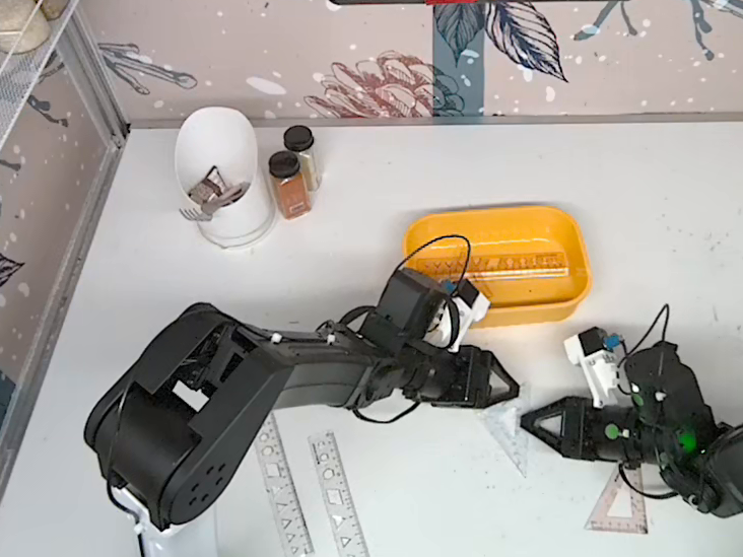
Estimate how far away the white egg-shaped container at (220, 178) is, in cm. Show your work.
Actual size ≈ 20.8 cm
Edges: (207, 108), (233, 248)
Size in pixels = √((233 - 207)² + (248 - 108)²) = 142 px
Focal length ≈ 740 px
Depth = focal length × actual size / size in pixels = 740 × 20.8 / 142 = 108.4 cm
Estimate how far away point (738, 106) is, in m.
1.255
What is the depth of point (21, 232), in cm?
101.4
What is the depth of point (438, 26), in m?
1.157
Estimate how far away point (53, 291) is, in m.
1.088
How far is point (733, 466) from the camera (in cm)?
65.7
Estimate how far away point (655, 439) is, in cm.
75.0
